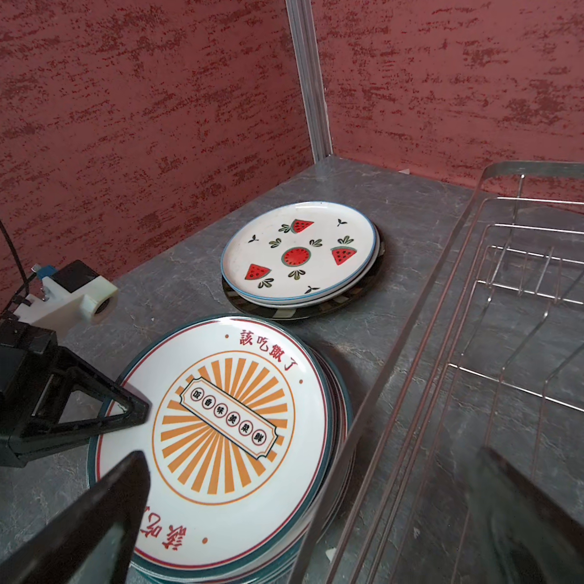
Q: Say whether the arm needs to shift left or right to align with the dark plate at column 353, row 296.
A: right
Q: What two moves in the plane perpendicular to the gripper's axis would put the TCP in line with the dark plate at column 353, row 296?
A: 5.9 cm right, then 9.0 cm down
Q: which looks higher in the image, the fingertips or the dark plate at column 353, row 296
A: the dark plate at column 353, row 296
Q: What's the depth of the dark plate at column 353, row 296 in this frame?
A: about 36.9 cm
